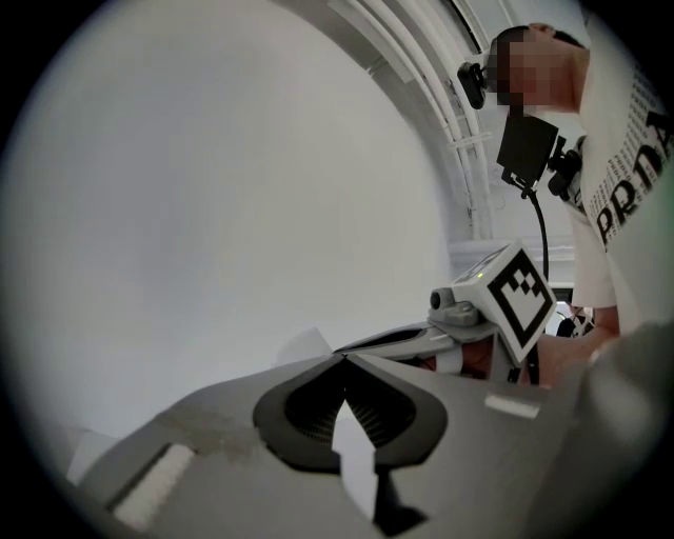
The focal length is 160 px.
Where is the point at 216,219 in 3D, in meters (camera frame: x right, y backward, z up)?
(-0.269, -0.287, 0.113)

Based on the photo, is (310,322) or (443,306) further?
(310,322)

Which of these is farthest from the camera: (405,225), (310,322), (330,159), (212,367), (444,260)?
(444,260)

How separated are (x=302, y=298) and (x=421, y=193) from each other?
1244 mm

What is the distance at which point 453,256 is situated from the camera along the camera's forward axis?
5.382 ft

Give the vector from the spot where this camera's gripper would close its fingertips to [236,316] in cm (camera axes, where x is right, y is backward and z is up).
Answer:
(-24.1, -20.4, -4.9)

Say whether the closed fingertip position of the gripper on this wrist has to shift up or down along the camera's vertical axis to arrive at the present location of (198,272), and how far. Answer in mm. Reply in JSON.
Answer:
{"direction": "up", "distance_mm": 51}

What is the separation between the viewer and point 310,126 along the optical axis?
1.453 ft

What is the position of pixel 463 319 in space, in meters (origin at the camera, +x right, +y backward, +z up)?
(0.105, -0.112, -0.041)

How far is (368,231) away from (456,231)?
1928mm

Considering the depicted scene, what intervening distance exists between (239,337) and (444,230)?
200.1cm

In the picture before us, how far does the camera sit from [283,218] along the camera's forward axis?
396 mm

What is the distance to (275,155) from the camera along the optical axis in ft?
1.22

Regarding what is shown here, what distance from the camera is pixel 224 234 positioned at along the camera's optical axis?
301 mm

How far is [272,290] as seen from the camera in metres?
0.38

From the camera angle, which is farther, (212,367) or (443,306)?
(212,367)

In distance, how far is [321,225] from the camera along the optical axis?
0.48 meters

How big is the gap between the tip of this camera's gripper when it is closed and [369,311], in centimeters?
54.0

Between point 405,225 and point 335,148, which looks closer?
point 335,148

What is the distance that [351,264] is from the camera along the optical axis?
0.56m

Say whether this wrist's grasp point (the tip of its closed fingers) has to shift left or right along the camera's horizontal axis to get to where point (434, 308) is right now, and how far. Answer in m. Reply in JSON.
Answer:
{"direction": "right", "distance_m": 0.096}

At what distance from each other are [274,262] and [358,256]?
0.32 m

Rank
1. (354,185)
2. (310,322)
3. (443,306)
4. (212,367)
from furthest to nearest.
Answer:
1. (354,185)
2. (310,322)
3. (212,367)
4. (443,306)

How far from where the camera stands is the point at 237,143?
0.981 ft

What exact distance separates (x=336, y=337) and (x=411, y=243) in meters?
0.72

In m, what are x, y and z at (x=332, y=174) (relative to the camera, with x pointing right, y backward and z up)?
(-0.028, -0.509, 0.342)

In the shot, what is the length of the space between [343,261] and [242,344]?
38.5 cm
